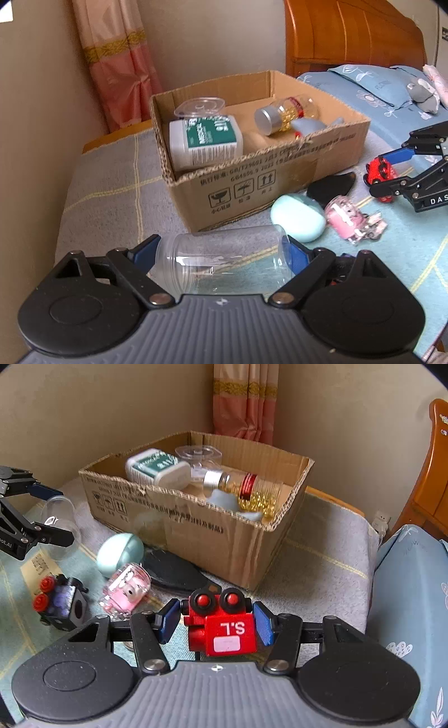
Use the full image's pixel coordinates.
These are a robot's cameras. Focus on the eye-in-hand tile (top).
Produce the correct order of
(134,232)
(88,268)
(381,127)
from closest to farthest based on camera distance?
(88,268), (134,232), (381,127)

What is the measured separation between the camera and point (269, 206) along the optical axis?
22.6cm

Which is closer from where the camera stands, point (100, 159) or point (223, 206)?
point (223, 206)

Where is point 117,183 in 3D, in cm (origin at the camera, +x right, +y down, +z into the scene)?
(-15.1, -0.5, 28.0)

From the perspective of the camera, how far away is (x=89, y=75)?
56.6cm

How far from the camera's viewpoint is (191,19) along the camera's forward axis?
746mm

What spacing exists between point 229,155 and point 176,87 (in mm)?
902

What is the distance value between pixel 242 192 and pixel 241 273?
90 mm

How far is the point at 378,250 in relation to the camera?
17.1 centimetres

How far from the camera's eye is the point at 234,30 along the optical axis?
0.838 meters

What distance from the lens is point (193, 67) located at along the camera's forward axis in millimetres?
924

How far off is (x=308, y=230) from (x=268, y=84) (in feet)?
1.068

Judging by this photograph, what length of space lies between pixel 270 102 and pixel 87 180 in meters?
0.372

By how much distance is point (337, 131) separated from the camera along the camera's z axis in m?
0.189

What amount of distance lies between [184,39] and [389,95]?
0.982 metres

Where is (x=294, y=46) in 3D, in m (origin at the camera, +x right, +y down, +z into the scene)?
(0.357, -0.685, 0.799)

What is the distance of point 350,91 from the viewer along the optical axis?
2.362 ft

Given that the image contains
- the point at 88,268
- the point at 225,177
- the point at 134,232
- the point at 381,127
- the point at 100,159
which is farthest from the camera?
the point at 381,127

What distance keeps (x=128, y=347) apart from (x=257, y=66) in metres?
1.222

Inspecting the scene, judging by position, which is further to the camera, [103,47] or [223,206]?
[103,47]

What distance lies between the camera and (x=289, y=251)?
0.114 m

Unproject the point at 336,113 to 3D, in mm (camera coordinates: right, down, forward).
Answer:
(167, -107, 256)

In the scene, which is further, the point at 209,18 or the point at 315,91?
the point at 209,18
